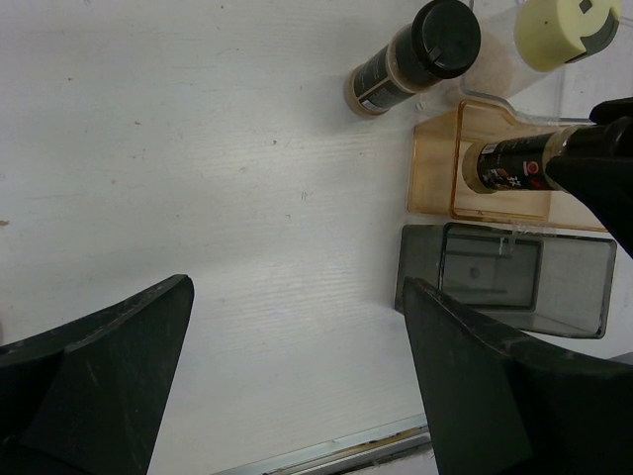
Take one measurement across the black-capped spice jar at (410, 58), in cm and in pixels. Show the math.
True size ≈ 3.5 cm
Endpoints: (393, 39), (433, 83)
Size in pixels = √((433 − 393)² + (83 − 39)²) = 59 px
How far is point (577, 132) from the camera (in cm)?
20.8
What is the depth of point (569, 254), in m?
0.338
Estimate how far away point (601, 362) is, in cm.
6.9
